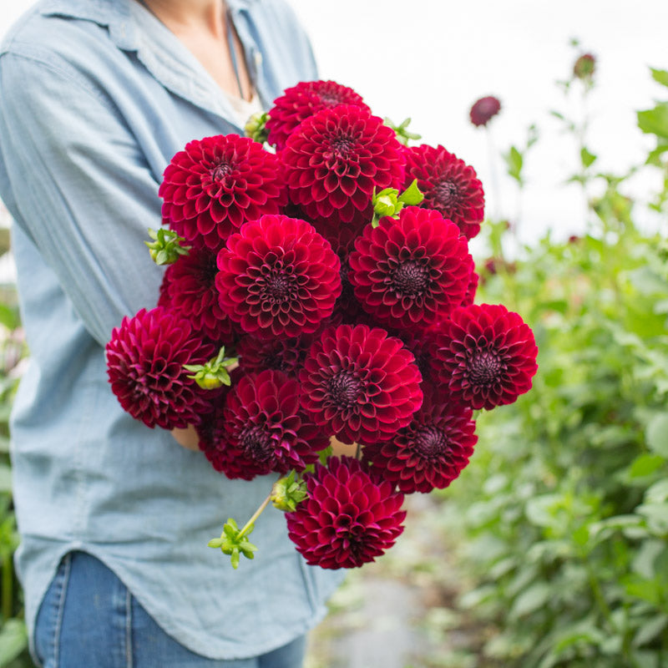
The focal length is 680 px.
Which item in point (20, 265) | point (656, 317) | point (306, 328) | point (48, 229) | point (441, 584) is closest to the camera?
point (306, 328)

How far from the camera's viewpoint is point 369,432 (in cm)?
64

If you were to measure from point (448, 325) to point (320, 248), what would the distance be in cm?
16

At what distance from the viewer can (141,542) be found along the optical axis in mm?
963

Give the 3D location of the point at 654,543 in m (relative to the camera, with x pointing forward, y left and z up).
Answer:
(1.41, -0.67, -0.44)

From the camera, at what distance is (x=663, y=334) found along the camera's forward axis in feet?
4.71

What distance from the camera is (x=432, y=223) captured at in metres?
0.68

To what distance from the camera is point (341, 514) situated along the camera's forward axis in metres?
0.65

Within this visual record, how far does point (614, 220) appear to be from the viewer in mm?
1680

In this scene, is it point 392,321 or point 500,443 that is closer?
point 392,321

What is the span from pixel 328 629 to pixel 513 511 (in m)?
1.16

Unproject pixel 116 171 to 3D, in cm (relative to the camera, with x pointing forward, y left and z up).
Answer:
(86, 28, 21)

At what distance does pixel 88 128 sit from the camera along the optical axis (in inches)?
33.3

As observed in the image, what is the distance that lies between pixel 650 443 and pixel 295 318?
0.84 metres

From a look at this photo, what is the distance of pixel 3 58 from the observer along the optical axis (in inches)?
32.5

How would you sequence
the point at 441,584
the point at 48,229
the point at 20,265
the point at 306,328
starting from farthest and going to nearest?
the point at 441,584, the point at 20,265, the point at 48,229, the point at 306,328

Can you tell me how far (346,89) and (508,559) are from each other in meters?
1.60

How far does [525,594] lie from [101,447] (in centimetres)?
133

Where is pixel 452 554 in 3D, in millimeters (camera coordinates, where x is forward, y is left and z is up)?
(3357, -590, -1096)

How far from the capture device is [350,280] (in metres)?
0.70

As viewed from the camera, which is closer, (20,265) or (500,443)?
(20,265)

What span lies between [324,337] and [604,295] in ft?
4.91
